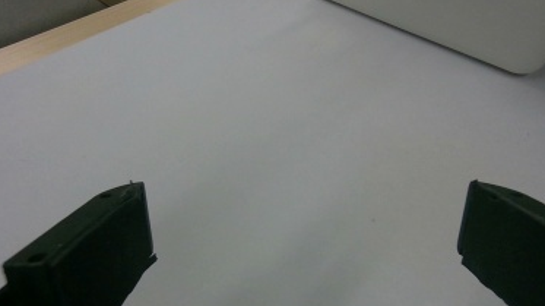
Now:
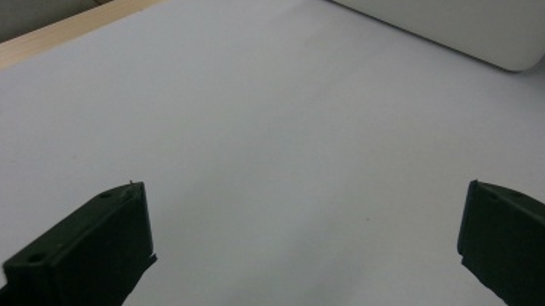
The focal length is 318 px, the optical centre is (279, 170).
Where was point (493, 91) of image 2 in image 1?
[498, 94]
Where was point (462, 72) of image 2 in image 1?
[467, 74]
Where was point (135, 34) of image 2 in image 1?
[143, 35]
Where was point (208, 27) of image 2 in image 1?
[215, 28]
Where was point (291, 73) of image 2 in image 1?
[297, 75]
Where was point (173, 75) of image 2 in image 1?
[180, 76]
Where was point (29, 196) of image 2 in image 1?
[39, 194]
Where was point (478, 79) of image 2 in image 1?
[483, 82]
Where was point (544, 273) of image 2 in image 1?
on the gripper
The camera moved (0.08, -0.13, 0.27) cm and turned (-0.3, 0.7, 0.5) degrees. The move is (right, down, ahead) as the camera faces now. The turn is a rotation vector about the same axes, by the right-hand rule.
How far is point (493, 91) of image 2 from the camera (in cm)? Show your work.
Match in image 1: (498, 94)
Lens distortion: small
Without the rotation = (498, 94) rotated by (0.3, -0.7, -0.5) degrees = (492, 91)
Disparity in x = 492 - 493 = -1 px, too small to triangulate
Depth by eye ~ 28.9 cm
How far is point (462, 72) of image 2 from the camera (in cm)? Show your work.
Match in image 1: (467, 74)
Lens distortion: small
Without the rotation = (467, 74) rotated by (0.3, -0.7, -0.5) degrees = (461, 71)
Disparity in x = 461 - 462 = -1 px, too small to triangulate
Depth by eye ~ 30.6 cm
